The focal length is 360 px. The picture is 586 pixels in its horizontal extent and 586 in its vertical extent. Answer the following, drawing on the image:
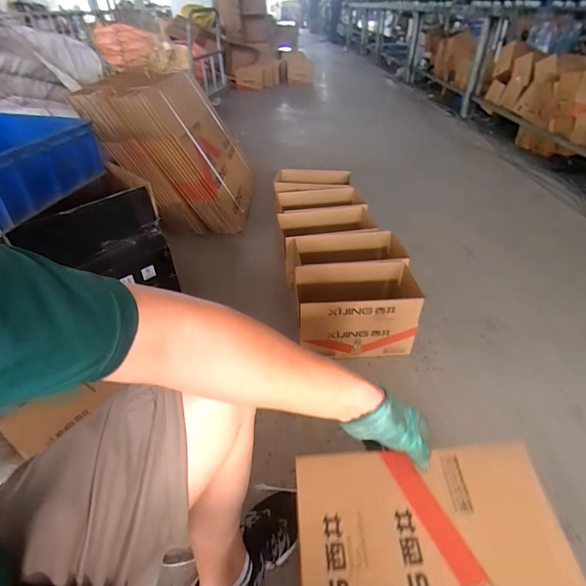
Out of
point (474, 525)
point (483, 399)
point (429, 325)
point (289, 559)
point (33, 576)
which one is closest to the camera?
point (33, 576)

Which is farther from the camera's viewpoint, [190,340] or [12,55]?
[12,55]

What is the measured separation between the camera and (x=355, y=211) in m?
1.352

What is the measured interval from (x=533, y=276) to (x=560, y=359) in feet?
1.133

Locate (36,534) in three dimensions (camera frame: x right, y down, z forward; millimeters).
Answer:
(-239, 225, 338)

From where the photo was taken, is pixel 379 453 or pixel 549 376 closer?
pixel 379 453

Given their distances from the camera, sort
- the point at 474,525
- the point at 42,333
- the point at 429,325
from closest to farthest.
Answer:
1. the point at 42,333
2. the point at 474,525
3. the point at 429,325

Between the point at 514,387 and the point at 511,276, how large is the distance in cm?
44.6

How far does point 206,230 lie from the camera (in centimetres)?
164.3

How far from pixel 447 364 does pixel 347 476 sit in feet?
2.337

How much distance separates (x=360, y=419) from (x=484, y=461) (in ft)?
0.586

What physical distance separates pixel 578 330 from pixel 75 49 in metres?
2.040

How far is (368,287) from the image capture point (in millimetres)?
1147

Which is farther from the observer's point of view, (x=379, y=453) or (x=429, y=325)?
(x=429, y=325)

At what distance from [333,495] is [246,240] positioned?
141.8 centimetres

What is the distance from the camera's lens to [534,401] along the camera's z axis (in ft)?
3.057

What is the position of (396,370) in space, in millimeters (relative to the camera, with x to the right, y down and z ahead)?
(301, 224, 1054)

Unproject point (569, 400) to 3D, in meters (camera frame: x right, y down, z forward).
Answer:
(0.701, 0.273, 0.920)

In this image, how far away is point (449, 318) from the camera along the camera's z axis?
1.176 meters

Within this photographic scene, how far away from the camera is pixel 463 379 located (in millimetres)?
1024

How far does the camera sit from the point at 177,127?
1.406 metres

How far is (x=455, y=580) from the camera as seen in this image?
39.9cm

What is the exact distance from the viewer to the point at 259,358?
375 mm
